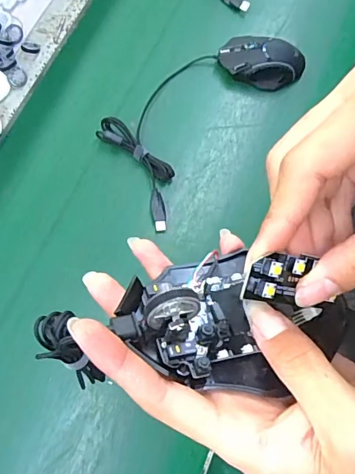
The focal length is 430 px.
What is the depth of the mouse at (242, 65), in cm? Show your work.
Edges: (300, 51), (151, 220)
True span: about 30.3 cm
Span in pixels = sqrt((300 - 151)^2 + (220 - 51)^2) = 225 px
Distance = focal length * true span / span in pixels = 430 * 30.3 / 225 = 57.9 cm
